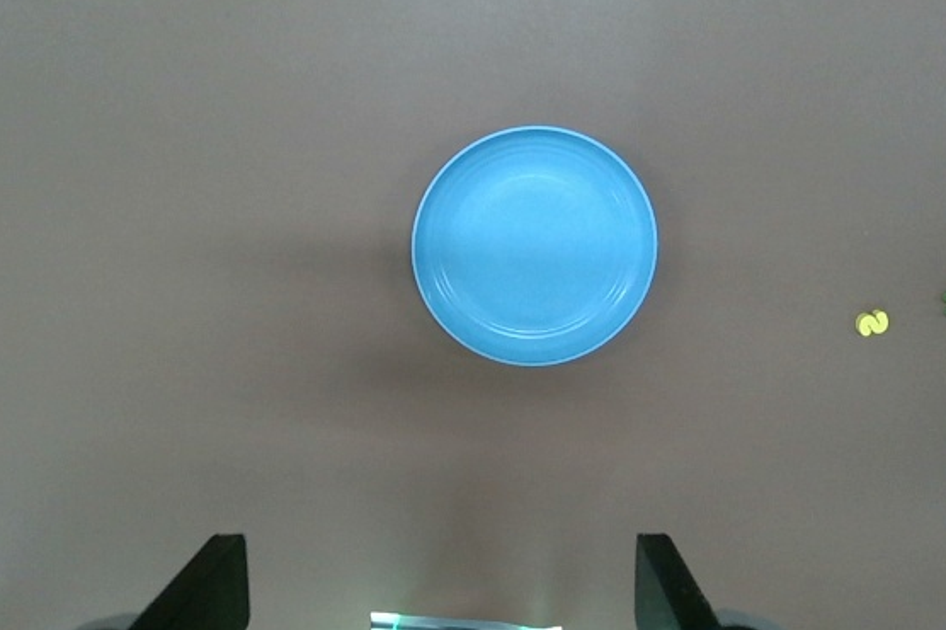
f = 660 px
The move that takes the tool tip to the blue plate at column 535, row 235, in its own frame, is five centimetres right, eight centimetres up and thirty-nine centimetres forward.
